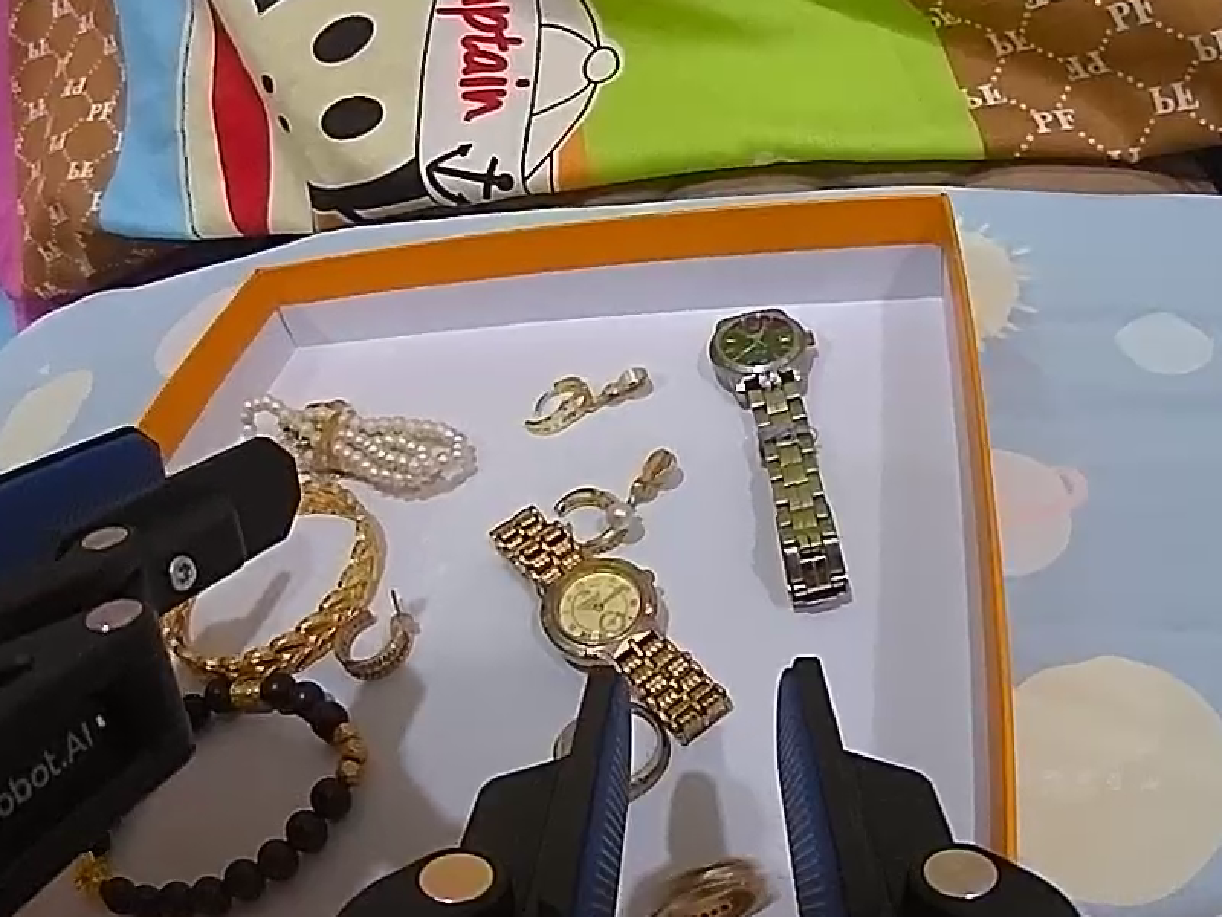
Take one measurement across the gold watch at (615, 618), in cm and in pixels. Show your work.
Real size ≈ 2.2 cm
Edges: (562, 653), (658, 591)
Size in pixels = sqrt((658 - 562)^2 + (653 - 591)^2) = 114 px
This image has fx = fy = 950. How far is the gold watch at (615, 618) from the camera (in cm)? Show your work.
Distance = focal length * real size / size in pixels = 950 * 2.2 / 114 = 18.3 cm
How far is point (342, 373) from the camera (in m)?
0.268
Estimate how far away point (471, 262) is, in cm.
25.9
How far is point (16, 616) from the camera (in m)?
0.089
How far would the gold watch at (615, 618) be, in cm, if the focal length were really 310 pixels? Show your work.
Distance = focal length * real size / size in pixels = 310 * 2.2 / 114 = 6.0 cm
